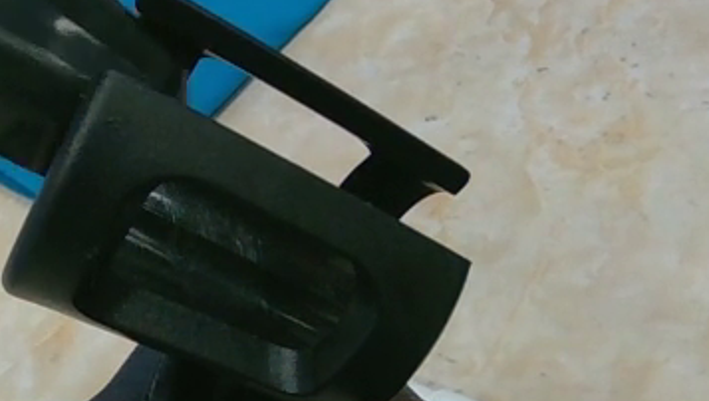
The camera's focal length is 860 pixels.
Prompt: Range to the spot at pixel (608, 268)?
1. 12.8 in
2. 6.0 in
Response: 1.

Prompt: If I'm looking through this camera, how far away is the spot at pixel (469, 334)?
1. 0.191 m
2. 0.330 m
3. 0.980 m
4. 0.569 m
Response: 2.

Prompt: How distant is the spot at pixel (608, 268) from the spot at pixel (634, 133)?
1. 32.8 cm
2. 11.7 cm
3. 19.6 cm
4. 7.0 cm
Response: 4.

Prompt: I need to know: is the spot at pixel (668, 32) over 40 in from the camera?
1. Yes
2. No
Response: 2.

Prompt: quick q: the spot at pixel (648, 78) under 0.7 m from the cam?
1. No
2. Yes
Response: 2.

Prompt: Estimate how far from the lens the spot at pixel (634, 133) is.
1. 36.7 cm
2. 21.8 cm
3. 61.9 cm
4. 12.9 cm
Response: 1.

